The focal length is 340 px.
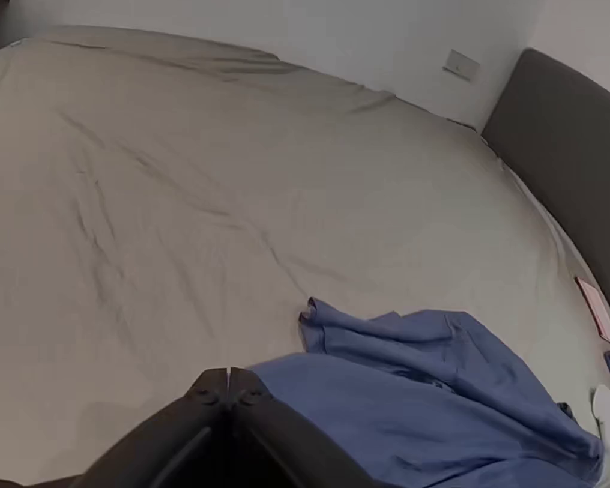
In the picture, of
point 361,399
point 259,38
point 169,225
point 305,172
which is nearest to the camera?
point 361,399

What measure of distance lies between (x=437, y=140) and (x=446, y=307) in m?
0.799

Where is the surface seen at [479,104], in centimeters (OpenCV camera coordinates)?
(86.3, -64.0, 143.9)

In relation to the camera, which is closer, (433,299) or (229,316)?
(229,316)

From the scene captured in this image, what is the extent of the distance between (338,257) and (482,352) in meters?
0.258

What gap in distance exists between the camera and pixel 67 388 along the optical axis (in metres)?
0.237

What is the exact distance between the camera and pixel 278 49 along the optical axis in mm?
1207

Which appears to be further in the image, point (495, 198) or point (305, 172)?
point (495, 198)

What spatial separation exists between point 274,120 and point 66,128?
1.495ft

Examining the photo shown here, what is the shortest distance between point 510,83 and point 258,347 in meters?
1.624

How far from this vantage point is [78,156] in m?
0.446

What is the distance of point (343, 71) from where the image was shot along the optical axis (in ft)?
4.262

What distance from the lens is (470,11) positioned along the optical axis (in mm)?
1137

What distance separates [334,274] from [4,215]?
0.454 metres

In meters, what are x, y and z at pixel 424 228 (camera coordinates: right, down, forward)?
(0.233, -0.028, 0.644)

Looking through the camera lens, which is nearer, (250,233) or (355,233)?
(250,233)

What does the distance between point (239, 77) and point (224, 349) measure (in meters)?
0.850

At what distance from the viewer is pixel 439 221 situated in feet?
2.263

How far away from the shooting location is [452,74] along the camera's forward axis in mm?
1337

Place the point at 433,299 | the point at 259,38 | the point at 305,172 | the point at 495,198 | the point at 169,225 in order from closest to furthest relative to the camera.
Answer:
the point at 169,225
the point at 433,299
the point at 305,172
the point at 495,198
the point at 259,38

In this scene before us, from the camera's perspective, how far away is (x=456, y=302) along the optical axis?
0.523 metres

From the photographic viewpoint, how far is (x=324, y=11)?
111.8cm

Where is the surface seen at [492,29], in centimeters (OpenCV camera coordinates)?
(87.8, -90.5, 118.9)
